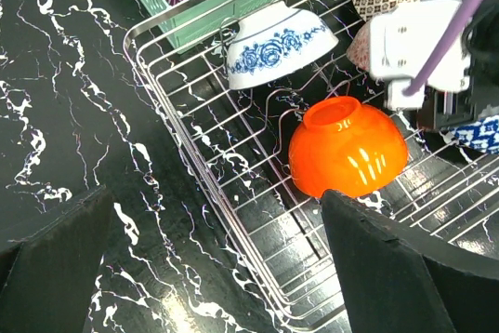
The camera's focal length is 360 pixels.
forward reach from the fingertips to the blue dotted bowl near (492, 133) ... 16.4 cm
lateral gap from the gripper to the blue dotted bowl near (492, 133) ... right: 27.3 cm
